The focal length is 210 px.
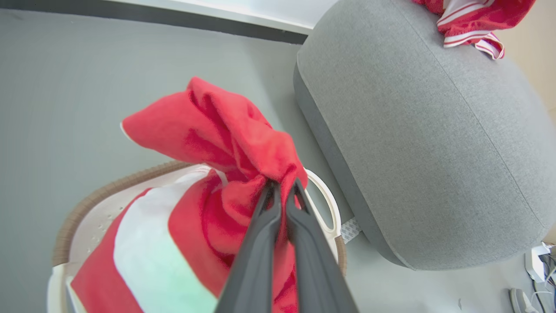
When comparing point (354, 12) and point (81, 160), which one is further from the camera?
point (354, 12)

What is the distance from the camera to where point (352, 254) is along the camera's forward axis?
19.41 inches

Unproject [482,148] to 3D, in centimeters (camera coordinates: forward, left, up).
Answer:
(29.5, -29.7, 2.5)

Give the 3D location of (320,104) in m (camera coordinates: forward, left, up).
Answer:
(0.475, -0.095, 0.136)

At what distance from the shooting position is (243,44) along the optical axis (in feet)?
2.04

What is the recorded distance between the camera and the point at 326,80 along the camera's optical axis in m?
0.45

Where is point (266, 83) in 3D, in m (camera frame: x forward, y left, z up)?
(0.596, 0.034, 0.233)

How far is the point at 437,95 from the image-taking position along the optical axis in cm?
31.8

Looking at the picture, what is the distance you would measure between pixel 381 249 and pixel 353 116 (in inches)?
11.43

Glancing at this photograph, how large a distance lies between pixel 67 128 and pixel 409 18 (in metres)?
0.59

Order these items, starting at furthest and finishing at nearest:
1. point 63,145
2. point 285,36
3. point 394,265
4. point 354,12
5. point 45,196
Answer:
point 285,36
point 394,265
point 354,12
point 63,145
point 45,196

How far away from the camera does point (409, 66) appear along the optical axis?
334mm

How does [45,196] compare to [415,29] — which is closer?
[45,196]

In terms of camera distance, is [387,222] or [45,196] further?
[387,222]

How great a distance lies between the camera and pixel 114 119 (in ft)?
1.21

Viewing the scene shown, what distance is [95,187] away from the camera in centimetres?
31.2

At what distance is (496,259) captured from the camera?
318mm

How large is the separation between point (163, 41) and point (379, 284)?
77.3 centimetres

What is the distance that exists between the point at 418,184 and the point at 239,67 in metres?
0.51

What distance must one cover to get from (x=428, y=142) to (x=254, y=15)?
55.9 cm

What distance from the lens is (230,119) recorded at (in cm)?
9.7

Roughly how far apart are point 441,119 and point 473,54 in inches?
5.90

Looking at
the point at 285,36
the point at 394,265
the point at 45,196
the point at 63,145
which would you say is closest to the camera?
the point at 45,196
